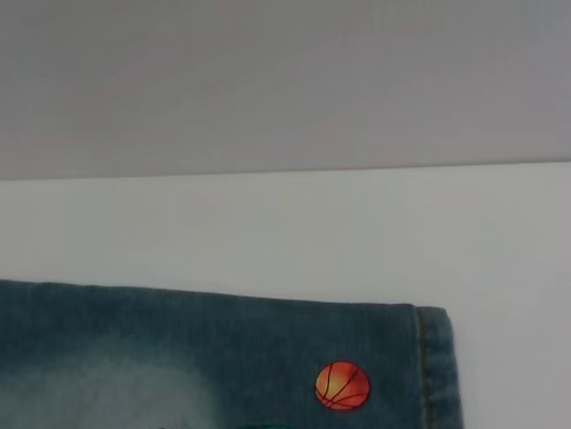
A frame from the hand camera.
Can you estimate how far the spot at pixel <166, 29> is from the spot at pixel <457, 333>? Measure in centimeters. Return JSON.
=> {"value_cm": 22.9}
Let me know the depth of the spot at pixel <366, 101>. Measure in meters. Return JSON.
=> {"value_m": 0.427}
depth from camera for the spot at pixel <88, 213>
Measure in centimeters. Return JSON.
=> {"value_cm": 48.5}
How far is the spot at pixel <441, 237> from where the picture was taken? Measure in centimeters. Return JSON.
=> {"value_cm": 42.9}
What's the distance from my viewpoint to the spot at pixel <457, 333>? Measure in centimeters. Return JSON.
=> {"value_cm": 37.7}
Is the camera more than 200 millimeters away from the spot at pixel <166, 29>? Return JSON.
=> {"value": true}
